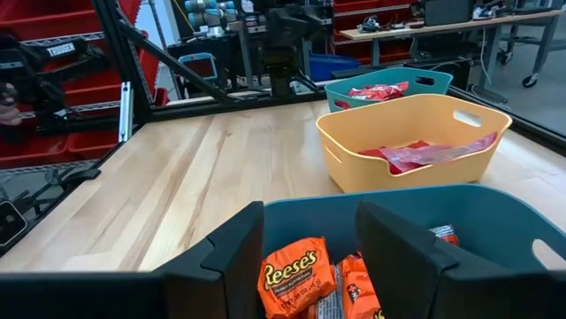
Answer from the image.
the spot at (202,241) range from camera:
72 mm.
spatial distance the spot at (243,285) to the dark blue bin @ (495,221):
220 mm.
depth order the dark blue bin @ (495,221) vs the spot at (99,15) - farther:
The spot at (99,15).
which nearer the spot at (509,39) vs the spot at (420,189):
The spot at (420,189).
viewer distance to the spot at (531,138):
430 mm.
depth diff the spot at (405,100) - the spot at (243,285):
348 mm.
